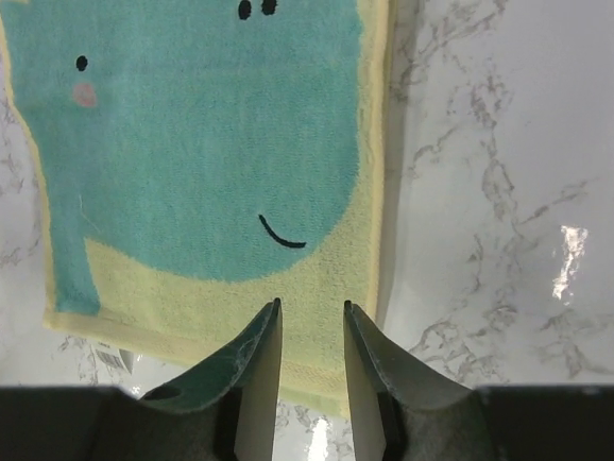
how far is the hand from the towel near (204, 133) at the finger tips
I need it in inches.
roughly 4.8 inches

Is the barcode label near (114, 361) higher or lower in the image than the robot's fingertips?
The barcode label near (114, 361) is lower in the image.

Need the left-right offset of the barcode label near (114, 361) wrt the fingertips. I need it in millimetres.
Probably 146 millimetres to the left.

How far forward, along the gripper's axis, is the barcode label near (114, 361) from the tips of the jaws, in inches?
Approx. 2.2 inches.

